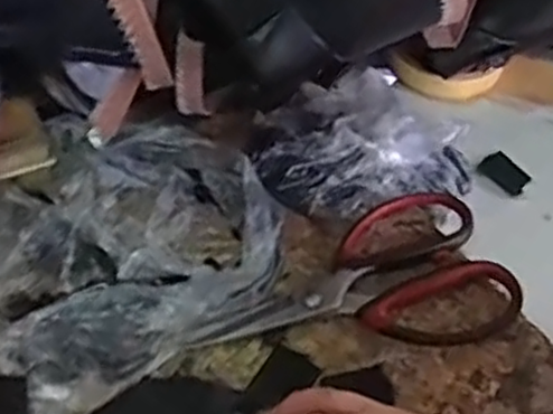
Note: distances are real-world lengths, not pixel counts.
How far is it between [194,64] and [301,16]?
0.334 ft

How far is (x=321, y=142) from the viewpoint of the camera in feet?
1.671

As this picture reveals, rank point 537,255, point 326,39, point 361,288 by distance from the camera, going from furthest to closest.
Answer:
point 537,255
point 361,288
point 326,39

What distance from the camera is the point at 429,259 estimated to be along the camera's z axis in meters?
0.474

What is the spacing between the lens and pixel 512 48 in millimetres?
544

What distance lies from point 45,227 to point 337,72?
0.184 m

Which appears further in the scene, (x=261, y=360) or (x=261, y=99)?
(x=261, y=99)

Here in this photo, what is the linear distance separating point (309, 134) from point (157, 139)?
96 mm

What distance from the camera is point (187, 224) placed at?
47.4 cm

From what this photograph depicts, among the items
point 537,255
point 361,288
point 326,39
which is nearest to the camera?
point 326,39

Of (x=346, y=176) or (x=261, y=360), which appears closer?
(x=261, y=360)

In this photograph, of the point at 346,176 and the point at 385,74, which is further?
the point at 385,74

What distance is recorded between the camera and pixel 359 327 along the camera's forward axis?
17.55 inches

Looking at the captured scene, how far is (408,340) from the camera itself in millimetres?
438

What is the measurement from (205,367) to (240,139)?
6.19 inches

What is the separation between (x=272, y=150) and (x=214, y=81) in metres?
0.080

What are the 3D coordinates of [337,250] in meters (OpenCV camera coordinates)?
(0.036, 0.025, 0.481)

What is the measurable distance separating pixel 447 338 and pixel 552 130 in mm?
227

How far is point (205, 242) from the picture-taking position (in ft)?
1.595

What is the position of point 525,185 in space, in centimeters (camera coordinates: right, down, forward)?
(17.4, -1.5, 55.4)

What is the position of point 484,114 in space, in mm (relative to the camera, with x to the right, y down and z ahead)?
(152, -68, 581)

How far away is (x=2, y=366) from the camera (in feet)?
1.343

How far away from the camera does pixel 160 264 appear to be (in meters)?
0.448
